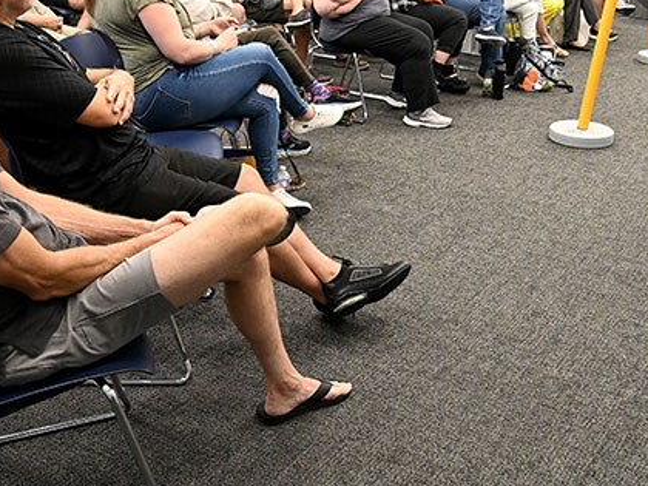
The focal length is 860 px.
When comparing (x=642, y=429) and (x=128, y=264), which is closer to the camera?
(x=128, y=264)

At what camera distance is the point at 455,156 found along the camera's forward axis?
4109mm

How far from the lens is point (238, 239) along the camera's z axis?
6.08 feet

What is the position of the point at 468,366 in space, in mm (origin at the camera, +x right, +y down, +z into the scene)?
(423, 349, 2452)

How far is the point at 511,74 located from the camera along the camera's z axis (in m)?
5.44

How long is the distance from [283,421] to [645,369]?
103 cm

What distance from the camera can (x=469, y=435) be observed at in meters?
2.17

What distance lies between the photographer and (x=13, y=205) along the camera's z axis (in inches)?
74.3

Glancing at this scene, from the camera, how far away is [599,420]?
2198 mm

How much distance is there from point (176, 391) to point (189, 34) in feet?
4.45

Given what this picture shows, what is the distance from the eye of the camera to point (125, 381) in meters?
2.48

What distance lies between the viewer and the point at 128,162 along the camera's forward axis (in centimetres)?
246

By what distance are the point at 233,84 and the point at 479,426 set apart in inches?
60.7

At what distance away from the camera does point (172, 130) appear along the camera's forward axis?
3.10 meters

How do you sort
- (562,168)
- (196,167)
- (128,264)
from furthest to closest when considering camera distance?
(562,168)
(196,167)
(128,264)

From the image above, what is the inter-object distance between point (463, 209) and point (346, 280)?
105 centimetres

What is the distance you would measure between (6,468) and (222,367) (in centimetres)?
59

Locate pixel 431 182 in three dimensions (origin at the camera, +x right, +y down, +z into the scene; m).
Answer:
(0.49, -0.27, 3.77)

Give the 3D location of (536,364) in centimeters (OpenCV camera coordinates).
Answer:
(62, 35, 245)

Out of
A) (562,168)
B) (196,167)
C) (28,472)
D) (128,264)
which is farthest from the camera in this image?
(562,168)

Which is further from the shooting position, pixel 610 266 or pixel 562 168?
pixel 562 168

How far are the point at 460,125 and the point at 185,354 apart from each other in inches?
102
